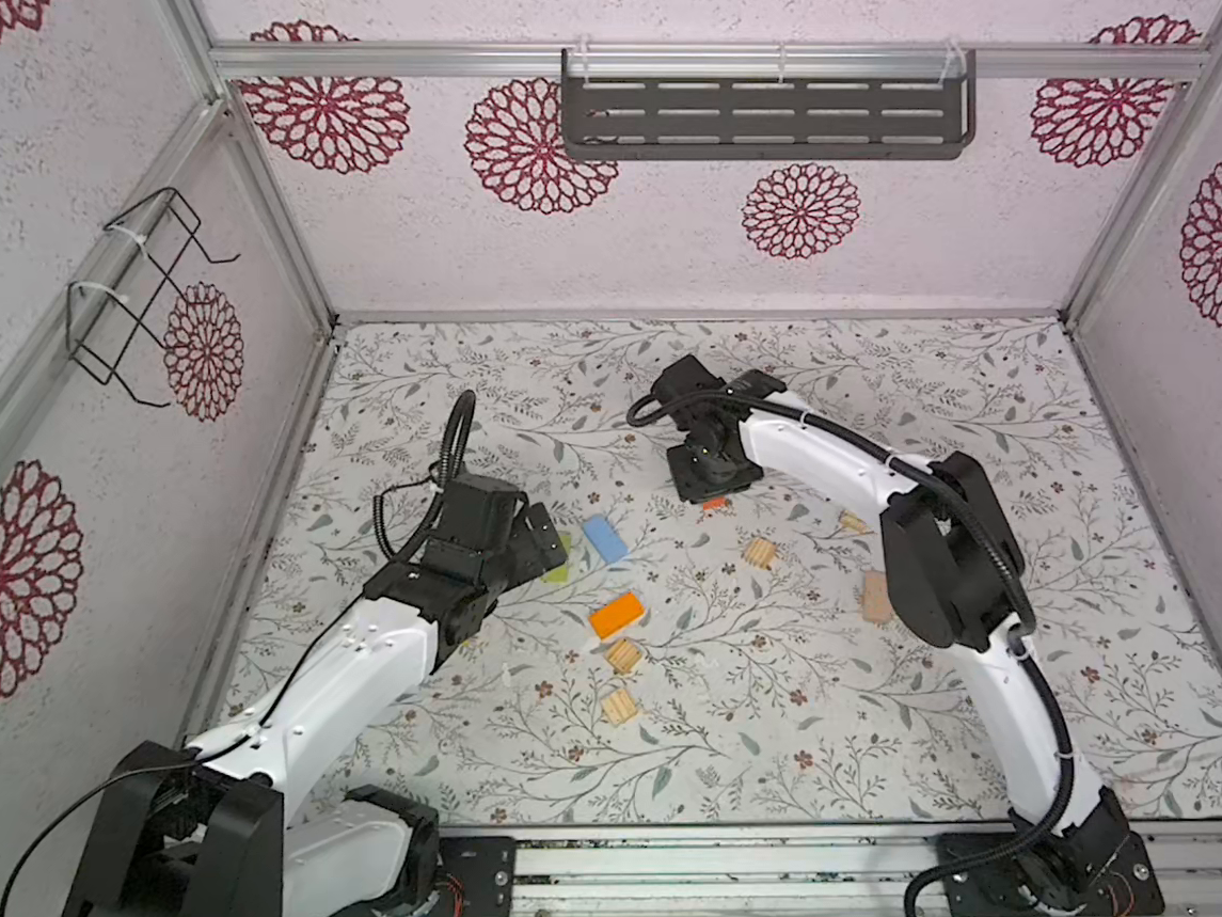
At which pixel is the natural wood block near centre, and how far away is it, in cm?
(623, 655), 88.4 cm
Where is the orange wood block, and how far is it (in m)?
(607, 619), 0.926 m
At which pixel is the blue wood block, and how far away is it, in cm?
(608, 541), 98.3 cm
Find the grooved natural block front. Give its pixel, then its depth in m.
(619, 706), 0.851 m
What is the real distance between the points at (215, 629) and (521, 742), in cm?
42.4
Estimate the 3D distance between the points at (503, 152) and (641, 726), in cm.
73.9
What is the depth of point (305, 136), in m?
1.04
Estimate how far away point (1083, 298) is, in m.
1.24
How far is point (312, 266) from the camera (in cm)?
119.8
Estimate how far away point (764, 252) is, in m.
1.21
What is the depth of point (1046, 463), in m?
1.07
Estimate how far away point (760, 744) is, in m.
0.84
